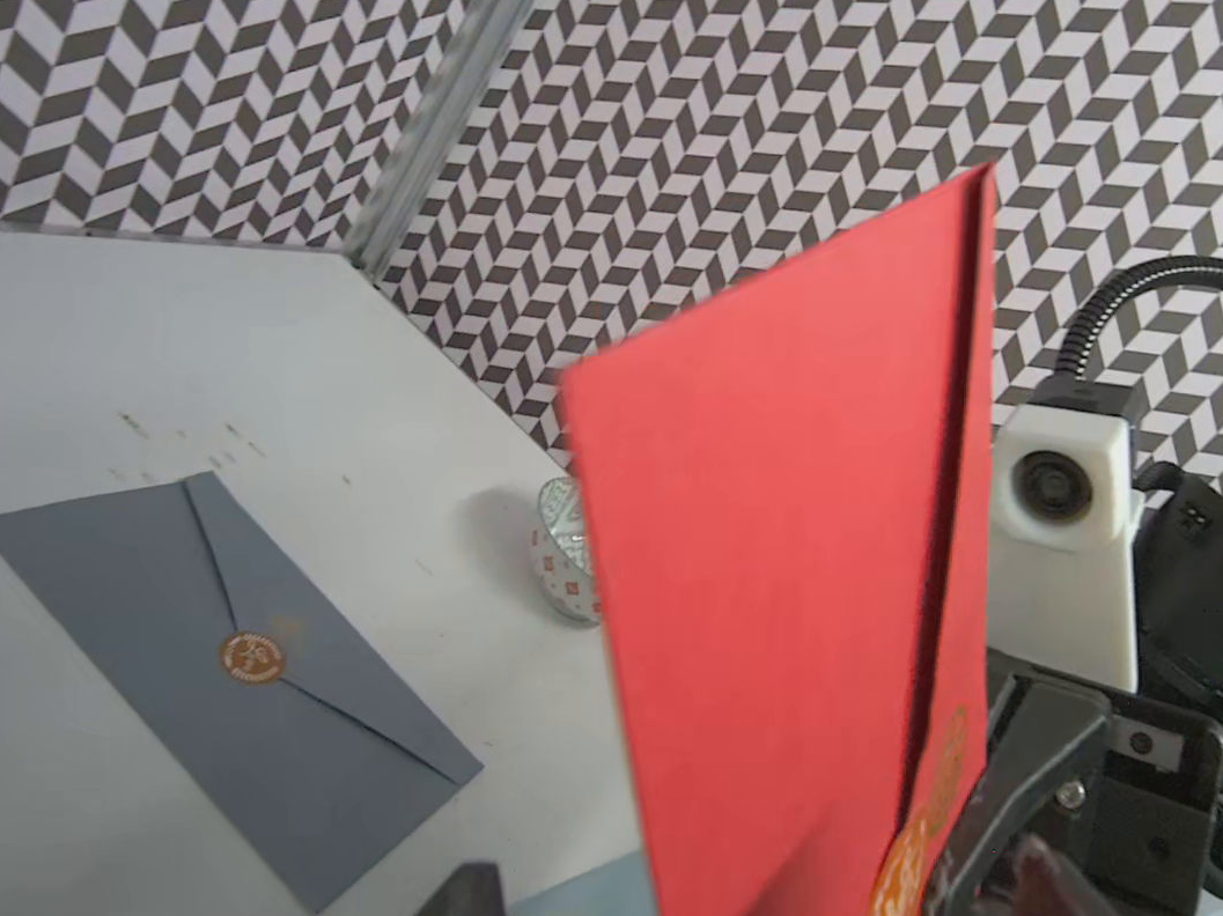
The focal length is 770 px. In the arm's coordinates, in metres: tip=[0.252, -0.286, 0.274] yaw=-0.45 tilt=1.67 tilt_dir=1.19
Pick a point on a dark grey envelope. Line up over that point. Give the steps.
Dark grey envelope: at (328, 762)
Where the gripper would land: (723, 874)
Offset right in the image ~ -0.042 m
Offset up in the image ~ 0.223 m
Image right, in the arm's axes = (cos(yaw), sin(yaw)) = (cos(-0.45), sin(-0.45)) = (0.900, -0.435)
Image up, in the arm's axes = (-sin(yaw), cos(yaw)) = (0.435, 0.900)
Move = offset right * image right + offset up * image up = -0.042 * (0.900, -0.435) + 0.223 * (0.435, 0.900) = (0.059, 0.219) m
New position = tip + move = (0.252, -0.286) + (0.059, 0.219) = (0.311, -0.067) m
Distance to move = sqrt(0.059**2 + 0.219**2) = 0.227 m
Lined up already (within 0.02 m)? 0.227 >= 0.02, so no
